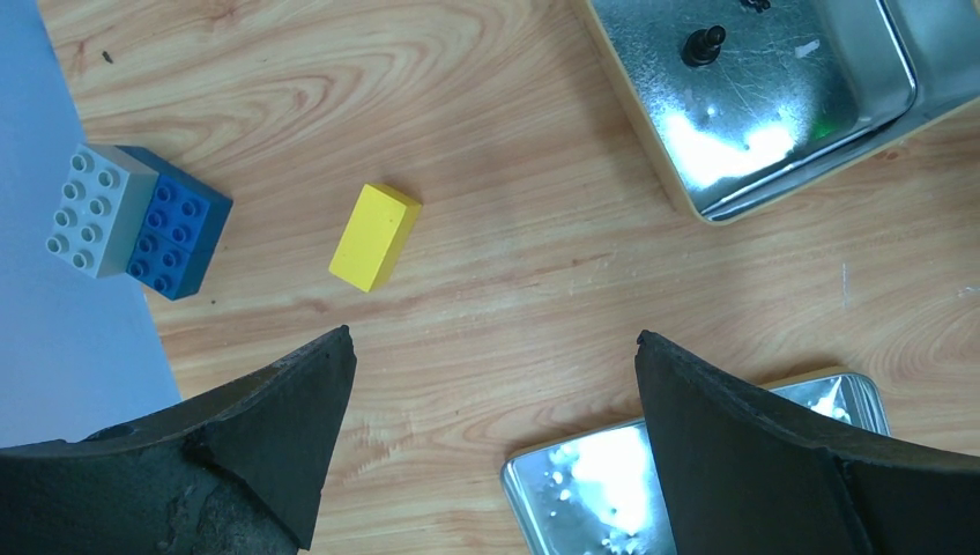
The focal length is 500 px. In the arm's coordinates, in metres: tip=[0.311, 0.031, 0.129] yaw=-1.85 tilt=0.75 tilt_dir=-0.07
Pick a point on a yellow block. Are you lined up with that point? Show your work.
Yellow block: pixel (386, 211)
Going straight down, the gripper lands at: (537, 280)
Offset right in the image ≈ -0.072 m
Offset up in the image ≈ 0.036 m
Image right, in the arm's axes = (cos(yaw), sin(yaw)) = (cos(-1.85), sin(-1.85)) = (-0.276, -0.961)
Image up, in the arm's axes = (-sin(yaw), cos(yaw)) = (0.961, -0.276)
Move = offset right × image right + offset up × image up = -0.072 × (-0.276, -0.961) + 0.036 × (0.961, -0.276) = (0.054, 0.059) m
Goal = tip + move = (0.311, 0.031) + (0.054, 0.059) = (0.365, 0.090) m
Length of the move = √(0.054² + 0.059²) = 0.080 m
Lined up (within 0.02 m)? 0.080 ≥ 0.02, so no
